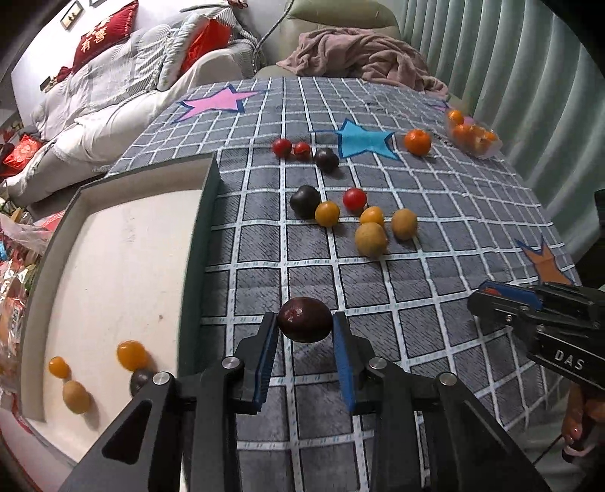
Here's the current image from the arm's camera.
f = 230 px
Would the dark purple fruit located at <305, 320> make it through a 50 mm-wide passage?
yes
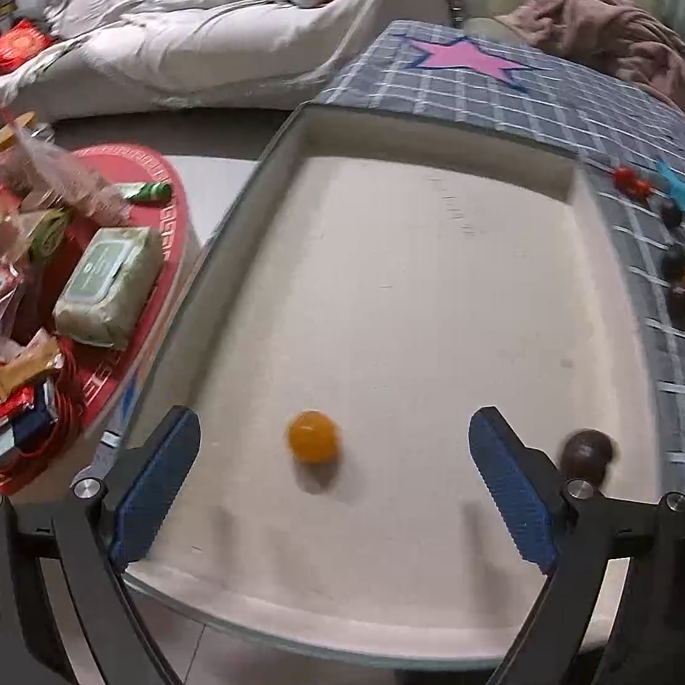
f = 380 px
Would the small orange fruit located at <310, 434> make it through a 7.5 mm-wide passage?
no
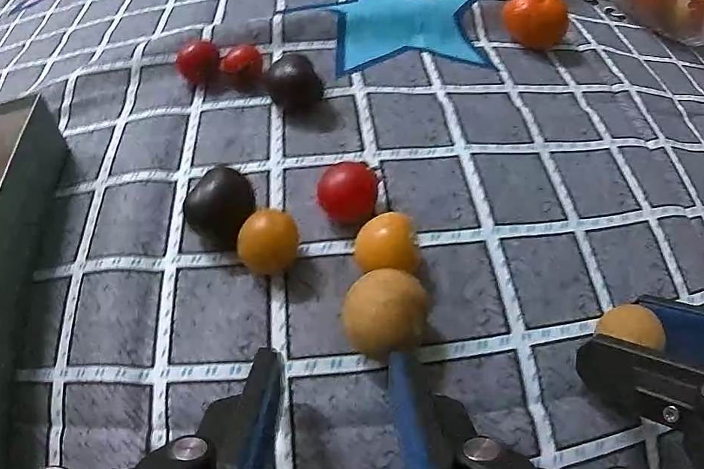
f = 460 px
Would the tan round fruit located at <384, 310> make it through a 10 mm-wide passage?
no
